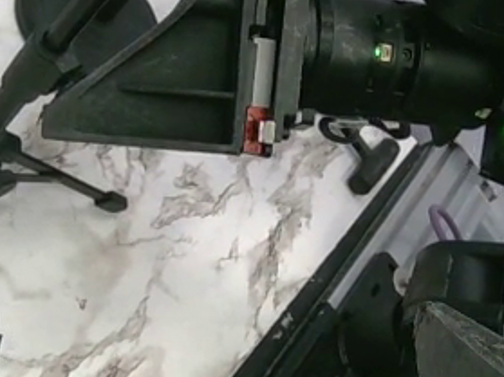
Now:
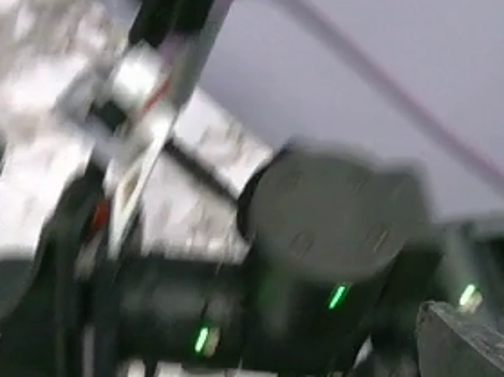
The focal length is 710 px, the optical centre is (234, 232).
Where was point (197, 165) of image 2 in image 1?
hidden
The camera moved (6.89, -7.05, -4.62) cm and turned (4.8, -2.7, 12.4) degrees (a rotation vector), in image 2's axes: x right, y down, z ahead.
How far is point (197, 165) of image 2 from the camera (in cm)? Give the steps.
Match in image 1: hidden, so can't triangulate
Depth by eye ≈ 68.9 cm
